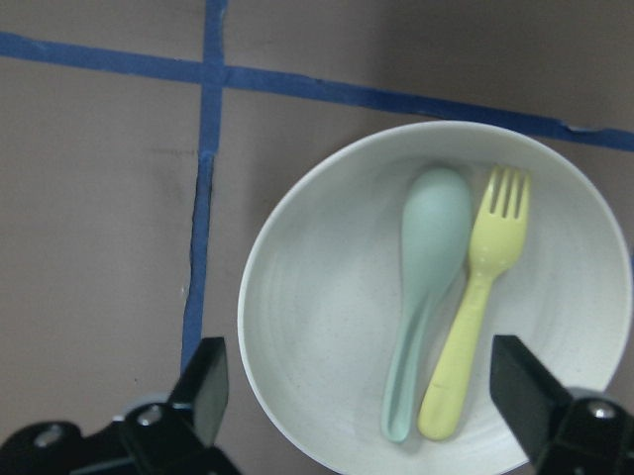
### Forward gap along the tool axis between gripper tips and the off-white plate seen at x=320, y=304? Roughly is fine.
The off-white plate seen at x=320, y=304 is 9 cm ahead.

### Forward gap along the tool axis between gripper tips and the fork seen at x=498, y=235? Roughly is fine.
The fork seen at x=498, y=235 is 8 cm ahead.

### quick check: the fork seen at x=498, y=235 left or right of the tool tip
Right, as far as I can tell.

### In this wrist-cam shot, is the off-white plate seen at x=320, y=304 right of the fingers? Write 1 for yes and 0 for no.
0

